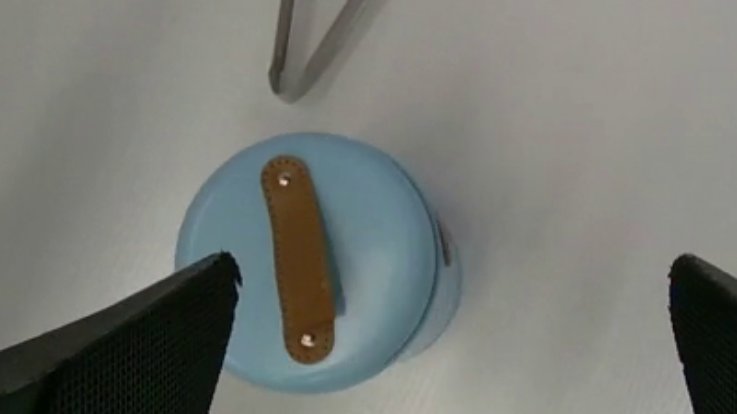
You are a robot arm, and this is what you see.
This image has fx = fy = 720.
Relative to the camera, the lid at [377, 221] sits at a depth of 29 cm.
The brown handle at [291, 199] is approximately 2 cm in width.
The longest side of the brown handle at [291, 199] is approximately 8 cm.
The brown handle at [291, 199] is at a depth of 29 cm.
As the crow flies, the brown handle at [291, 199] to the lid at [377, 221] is 4 cm.
